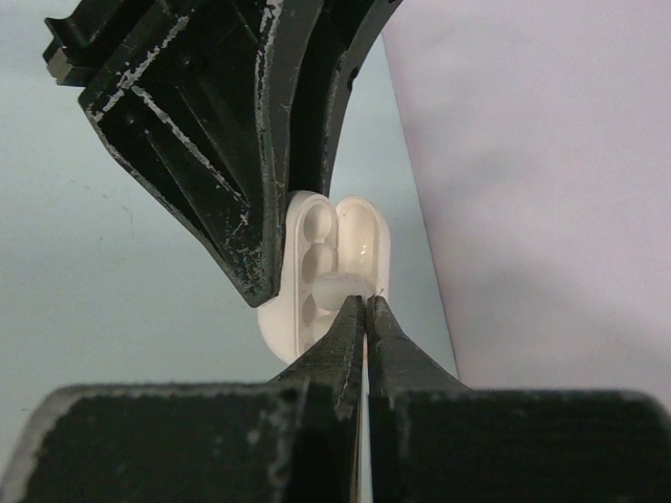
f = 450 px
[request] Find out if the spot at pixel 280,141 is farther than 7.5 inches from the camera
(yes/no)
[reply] no
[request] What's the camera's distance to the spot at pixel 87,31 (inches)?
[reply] 5.3
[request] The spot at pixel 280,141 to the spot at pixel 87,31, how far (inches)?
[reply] 2.5
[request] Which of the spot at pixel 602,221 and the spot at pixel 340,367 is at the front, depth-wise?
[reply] spot at pixel 340,367
